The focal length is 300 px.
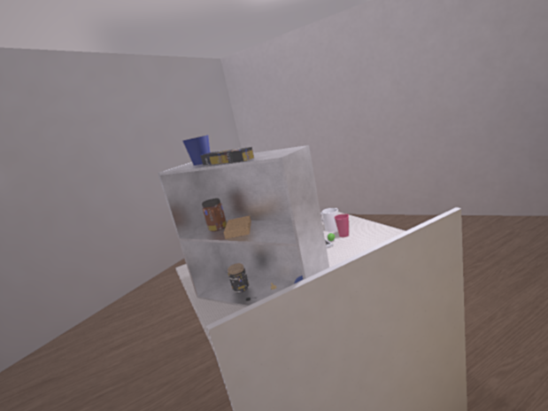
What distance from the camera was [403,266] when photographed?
1.058 metres

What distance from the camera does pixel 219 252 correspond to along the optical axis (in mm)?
1335

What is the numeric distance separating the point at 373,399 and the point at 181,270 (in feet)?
3.272

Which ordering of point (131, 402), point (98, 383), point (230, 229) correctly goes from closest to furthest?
point (230, 229) → point (131, 402) → point (98, 383)

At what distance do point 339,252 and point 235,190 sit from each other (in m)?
0.546

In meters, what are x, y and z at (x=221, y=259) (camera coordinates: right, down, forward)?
(-0.232, 0.242, 1.348)

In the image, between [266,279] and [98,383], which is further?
[98,383]

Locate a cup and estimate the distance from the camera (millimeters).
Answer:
[196,148], 1039 millimeters

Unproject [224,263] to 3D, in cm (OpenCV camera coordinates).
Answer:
(-22.1, 25.8, 135.1)

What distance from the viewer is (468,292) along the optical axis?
2.251 metres

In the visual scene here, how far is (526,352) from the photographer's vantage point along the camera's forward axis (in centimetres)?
169.1

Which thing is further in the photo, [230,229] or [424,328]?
[424,328]

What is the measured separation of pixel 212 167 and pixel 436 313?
3.362ft

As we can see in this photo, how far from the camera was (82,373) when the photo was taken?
227.9 cm

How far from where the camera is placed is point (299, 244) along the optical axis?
88.8 centimetres

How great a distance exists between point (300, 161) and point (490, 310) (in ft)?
6.481

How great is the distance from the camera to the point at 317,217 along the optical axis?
0.999m

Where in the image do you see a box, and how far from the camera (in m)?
(237, 227), 1.063 m

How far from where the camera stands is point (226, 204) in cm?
122.2
